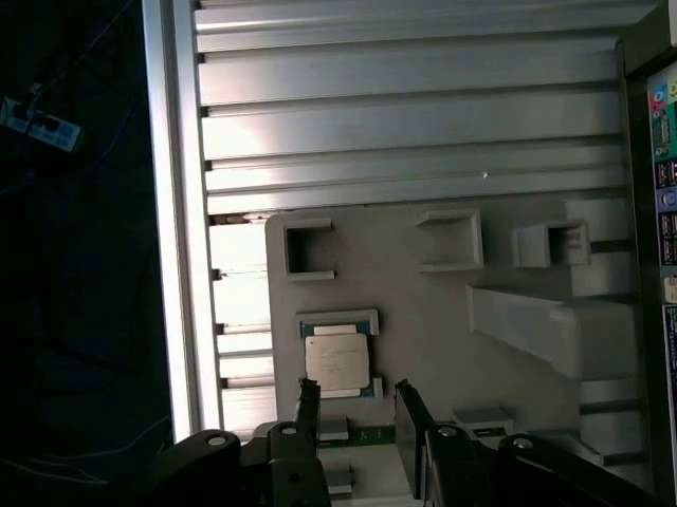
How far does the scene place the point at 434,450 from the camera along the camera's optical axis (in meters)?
0.10

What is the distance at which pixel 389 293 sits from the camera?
0.30 meters

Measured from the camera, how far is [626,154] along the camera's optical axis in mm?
295

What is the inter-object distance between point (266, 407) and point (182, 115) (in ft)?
0.73

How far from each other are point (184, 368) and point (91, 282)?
995 millimetres

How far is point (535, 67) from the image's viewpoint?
305 mm

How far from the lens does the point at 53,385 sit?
3.717 ft

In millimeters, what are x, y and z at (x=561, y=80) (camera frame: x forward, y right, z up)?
(305, 165, 133)

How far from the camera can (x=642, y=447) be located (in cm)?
30.4

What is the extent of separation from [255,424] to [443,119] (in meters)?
0.26

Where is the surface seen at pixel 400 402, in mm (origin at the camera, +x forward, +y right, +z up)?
(143, 22, -48)

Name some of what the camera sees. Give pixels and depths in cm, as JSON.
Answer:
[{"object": "small flat square cpu", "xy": [336, 362], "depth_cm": 28.3}]

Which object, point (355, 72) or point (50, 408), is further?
point (50, 408)

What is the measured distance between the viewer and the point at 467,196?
306 millimetres

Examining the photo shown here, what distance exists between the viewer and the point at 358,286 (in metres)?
0.30

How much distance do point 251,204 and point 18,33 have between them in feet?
4.27

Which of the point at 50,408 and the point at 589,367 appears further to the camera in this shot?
the point at 50,408

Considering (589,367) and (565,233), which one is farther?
(565,233)
